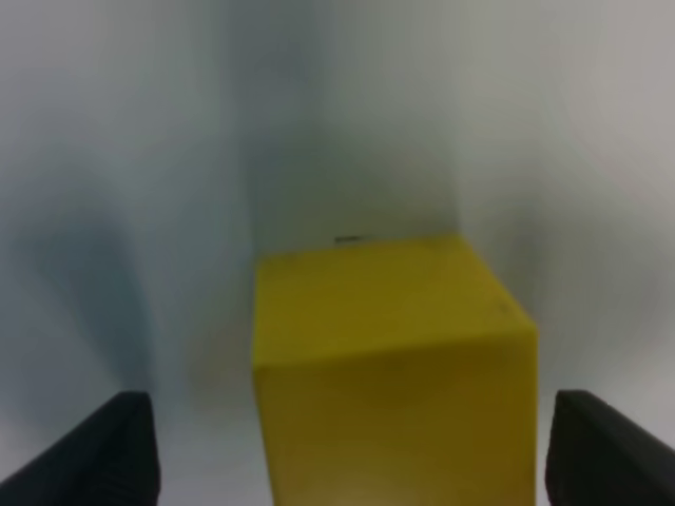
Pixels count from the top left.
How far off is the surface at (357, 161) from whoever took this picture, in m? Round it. 0.12 meters or so.
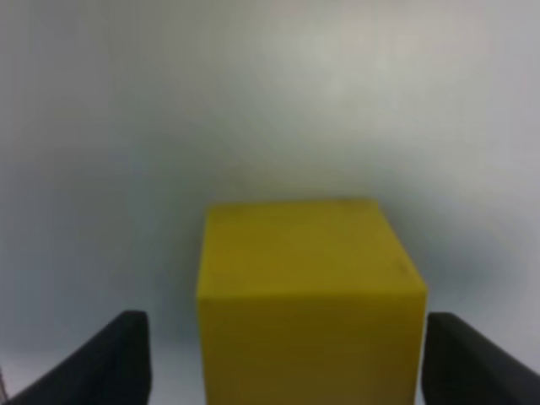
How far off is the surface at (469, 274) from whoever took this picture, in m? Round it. 0.15 meters or so.
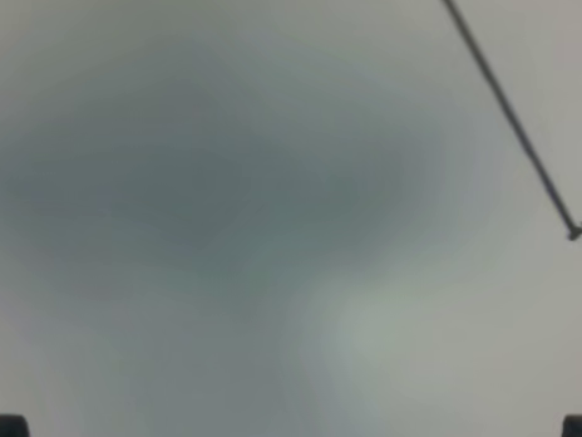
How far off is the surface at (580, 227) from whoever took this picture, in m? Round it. 0.24 meters or so.
